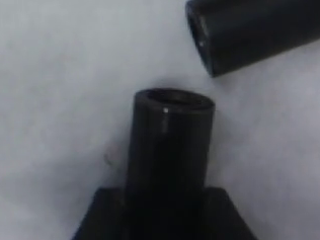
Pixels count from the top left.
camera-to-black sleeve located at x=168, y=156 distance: 10.5cm
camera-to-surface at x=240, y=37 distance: 10.2cm
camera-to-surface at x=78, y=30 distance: 11.2cm
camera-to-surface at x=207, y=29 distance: 10.1cm
